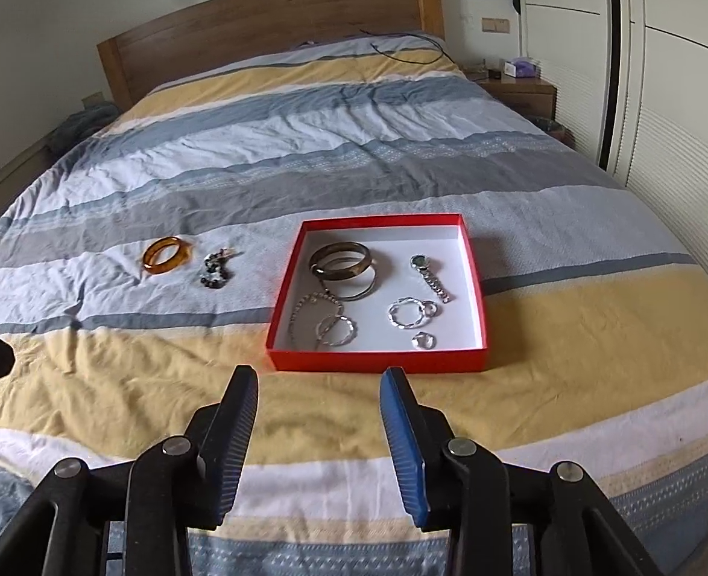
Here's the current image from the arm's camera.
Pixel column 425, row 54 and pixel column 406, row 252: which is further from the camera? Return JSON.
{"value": "pixel column 425, row 54"}
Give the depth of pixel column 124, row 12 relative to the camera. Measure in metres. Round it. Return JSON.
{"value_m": 1.29}
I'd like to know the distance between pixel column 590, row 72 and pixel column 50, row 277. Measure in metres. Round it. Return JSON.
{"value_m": 1.92}
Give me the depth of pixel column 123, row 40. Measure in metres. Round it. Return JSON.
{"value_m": 1.39}
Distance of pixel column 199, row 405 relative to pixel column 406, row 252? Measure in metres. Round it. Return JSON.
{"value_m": 0.30}
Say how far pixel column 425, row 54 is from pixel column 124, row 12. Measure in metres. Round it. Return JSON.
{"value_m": 1.60}
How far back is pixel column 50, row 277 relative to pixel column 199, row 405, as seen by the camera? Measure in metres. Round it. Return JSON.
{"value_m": 0.20}
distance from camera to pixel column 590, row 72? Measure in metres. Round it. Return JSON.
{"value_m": 1.14}
